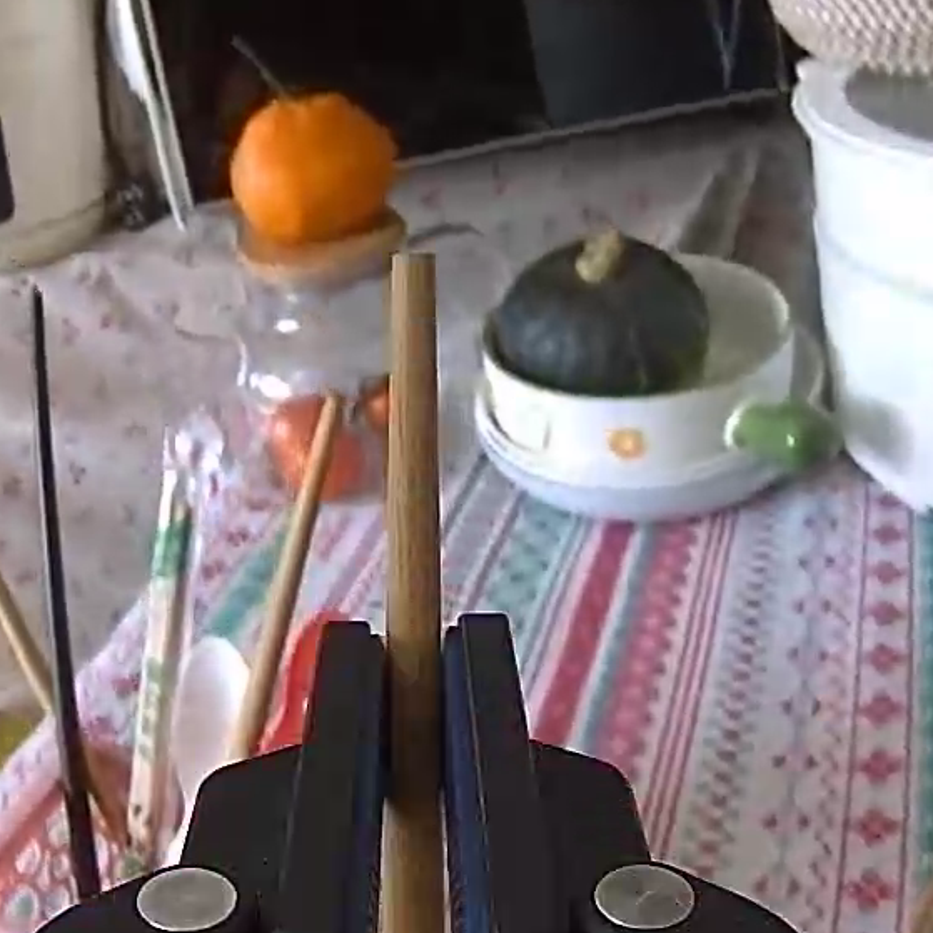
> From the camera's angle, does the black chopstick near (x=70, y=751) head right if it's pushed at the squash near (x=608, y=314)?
yes
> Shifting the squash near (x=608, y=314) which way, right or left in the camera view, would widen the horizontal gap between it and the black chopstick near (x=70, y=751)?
right
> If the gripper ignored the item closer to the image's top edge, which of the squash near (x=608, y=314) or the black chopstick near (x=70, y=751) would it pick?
the black chopstick
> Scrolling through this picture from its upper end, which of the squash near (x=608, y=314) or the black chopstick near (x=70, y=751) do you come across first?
the squash
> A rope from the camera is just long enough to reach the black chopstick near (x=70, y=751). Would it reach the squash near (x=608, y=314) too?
no
